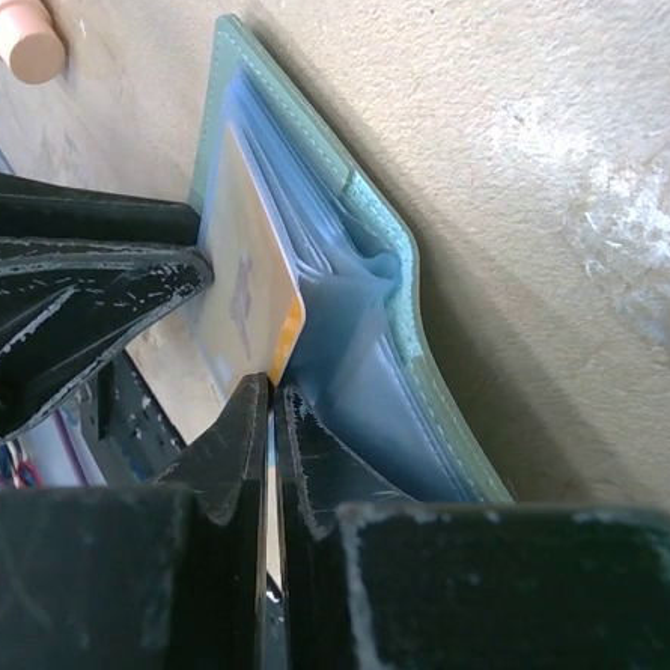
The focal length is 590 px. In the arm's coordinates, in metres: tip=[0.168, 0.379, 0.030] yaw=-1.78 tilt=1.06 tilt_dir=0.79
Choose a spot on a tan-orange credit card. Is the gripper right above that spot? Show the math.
Tan-orange credit card: at (252, 315)
Where the gripper would land: (327, 371)
Offset right in the picture ≈ -0.013 m
Offset up in the picture ≈ 0.016 m
Picture right, in the arm's axes = (cos(yaw), sin(yaw)) = (cos(-1.78), sin(-1.78)) = (-0.208, -0.978)
Picture up, in the arm's axes = (-sin(yaw), cos(yaw)) = (0.978, -0.208)
Move = offset right × picture right + offset up × picture up = -0.013 × (-0.208, -0.978) + 0.016 × (0.978, -0.208) = (0.018, 0.009) m
Target = tip + move = (0.168, 0.379) + (0.018, 0.009) = (0.186, 0.388) m
Length of the move = √(0.018² + 0.009²) = 0.02012 m
Lined up (within 0.02 m)? 0.02012 ≥ 0.02, so no
